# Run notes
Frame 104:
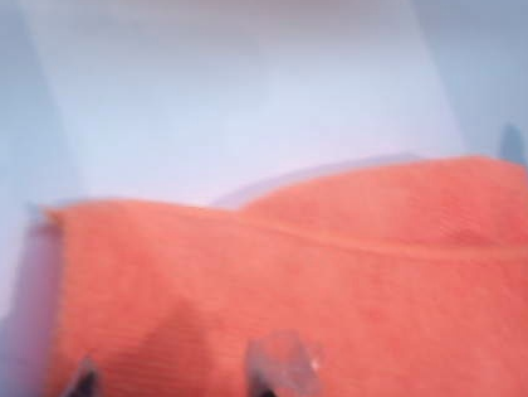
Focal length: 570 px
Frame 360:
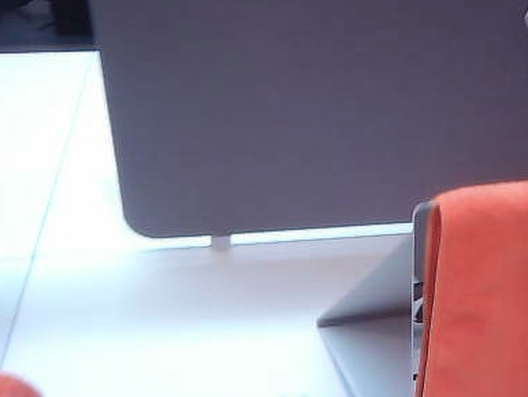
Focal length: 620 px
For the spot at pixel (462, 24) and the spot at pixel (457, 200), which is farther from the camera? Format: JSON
{"estimate": "spot at pixel (462, 24)"}
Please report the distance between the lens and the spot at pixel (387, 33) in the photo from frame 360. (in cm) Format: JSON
{"estimate_cm": 58.4}
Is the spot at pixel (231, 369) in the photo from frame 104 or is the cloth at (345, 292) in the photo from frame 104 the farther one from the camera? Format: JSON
{"estimate": "cloth at (345, 292) in the photo from frame 104"}
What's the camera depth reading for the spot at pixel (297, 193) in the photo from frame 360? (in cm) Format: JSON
{"estimate_cm": 66.6}
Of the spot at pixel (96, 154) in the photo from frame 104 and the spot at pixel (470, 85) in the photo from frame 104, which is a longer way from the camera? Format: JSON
{"estimate": "spot at pixel (470, 85) in the photo from frame 104"}
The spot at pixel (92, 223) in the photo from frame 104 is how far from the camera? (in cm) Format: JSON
{"estimate_cm": 13.4}
